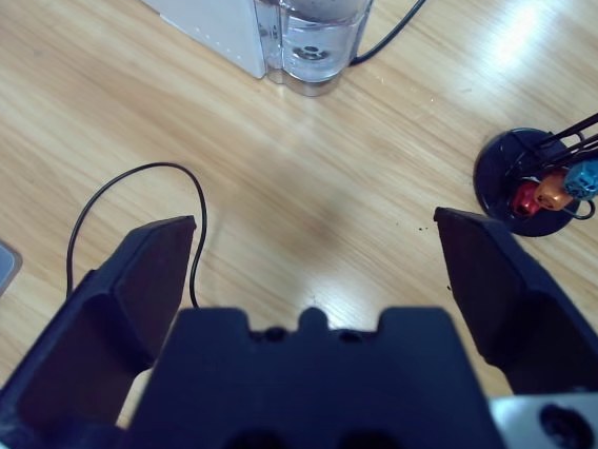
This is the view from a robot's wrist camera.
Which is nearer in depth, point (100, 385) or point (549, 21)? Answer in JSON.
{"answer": "point (100, 385)"}
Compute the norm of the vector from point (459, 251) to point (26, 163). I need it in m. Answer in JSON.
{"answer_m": 0.384}
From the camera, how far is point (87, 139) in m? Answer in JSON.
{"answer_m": 0.314}
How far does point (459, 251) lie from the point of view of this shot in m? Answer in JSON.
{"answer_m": 0.104}
